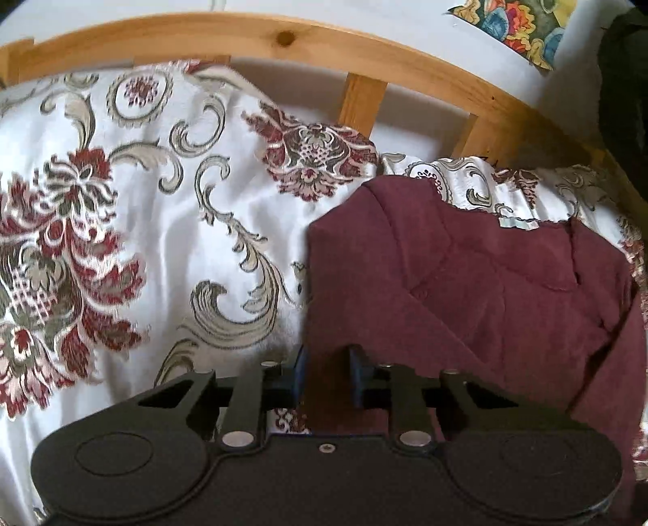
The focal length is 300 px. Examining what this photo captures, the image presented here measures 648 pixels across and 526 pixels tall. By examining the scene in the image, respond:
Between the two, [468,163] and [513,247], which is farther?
[468,163]

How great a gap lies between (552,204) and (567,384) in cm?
24.0

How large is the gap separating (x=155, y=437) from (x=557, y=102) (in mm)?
684

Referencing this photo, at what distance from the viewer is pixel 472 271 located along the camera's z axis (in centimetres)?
22.8

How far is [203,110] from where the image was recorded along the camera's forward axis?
0.24 meters

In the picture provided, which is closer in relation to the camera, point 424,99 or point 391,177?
point 391,177

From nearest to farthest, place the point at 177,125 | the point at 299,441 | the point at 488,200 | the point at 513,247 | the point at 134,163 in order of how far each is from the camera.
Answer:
the point at 299,441 < the point at 134,163 < the point at 177,125 < the point at 513,247 < the point at 488,200

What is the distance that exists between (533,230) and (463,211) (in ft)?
0.30

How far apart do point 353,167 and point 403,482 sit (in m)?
0.30

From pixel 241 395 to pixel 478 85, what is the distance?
43.2 cm

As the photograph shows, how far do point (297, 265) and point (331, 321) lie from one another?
0.07m

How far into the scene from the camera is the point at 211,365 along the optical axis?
0.16 meters

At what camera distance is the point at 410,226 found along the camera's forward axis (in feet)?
0.79

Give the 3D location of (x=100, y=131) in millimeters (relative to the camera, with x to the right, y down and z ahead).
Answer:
(-188, -121, 173)

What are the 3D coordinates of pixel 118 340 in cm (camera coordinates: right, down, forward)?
(-13.2, 3.9, 15.4)

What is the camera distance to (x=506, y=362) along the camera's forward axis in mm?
206

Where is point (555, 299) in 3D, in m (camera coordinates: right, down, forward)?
(0.234, 0.021, 0.247)

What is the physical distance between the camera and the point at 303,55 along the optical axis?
0.27 metres

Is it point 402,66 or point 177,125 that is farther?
point 402,66

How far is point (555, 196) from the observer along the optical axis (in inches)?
12.71

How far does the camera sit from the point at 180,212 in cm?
22.0

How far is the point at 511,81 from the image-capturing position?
1.156ft

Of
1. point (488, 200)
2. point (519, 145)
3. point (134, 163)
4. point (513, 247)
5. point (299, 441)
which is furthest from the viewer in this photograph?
point (519, 145)
